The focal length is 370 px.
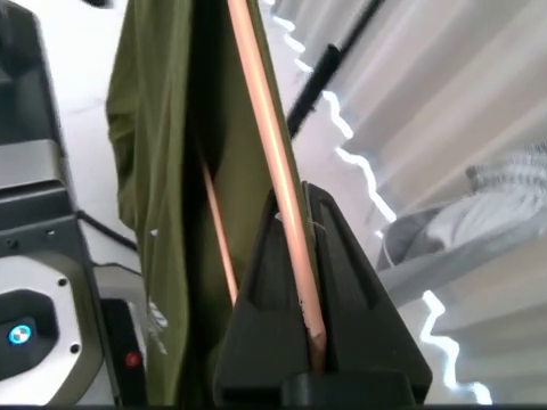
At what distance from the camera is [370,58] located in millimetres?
1529

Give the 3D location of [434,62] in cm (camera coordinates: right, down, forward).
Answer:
(55.3, -49.1, 125.7)

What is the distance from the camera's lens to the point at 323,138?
1675 millimetres

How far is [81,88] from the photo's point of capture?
1311 millimetres

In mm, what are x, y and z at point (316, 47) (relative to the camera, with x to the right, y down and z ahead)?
(207, -763, 1767)

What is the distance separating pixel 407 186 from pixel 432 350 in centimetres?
63.1

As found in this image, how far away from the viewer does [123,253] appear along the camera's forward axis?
1.133 metres

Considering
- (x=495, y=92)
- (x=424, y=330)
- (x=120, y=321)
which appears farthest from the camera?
(x=424, y=330)

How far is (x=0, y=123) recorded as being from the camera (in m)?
0.373

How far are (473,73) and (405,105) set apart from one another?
0.921ft

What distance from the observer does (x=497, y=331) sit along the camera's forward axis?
1.221 m

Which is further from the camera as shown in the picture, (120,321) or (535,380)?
(535,380)

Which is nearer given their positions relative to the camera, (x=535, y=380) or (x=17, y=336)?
(x=17, y=336)

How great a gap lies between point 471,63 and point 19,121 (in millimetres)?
1253

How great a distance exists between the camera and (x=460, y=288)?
132.6cm

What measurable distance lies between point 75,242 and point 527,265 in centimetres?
122.0

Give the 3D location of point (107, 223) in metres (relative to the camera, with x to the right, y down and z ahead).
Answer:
(-0.526, 0.059, 1.157)

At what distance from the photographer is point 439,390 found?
1.308m

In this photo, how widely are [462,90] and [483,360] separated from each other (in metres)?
0.926

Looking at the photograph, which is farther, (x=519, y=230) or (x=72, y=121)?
(x=72, y=121)

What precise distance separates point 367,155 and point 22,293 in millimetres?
1501

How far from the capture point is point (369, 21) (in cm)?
148.7

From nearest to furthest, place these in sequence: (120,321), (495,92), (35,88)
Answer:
1. (35,88)
2. (120,321)
3. (495,92)
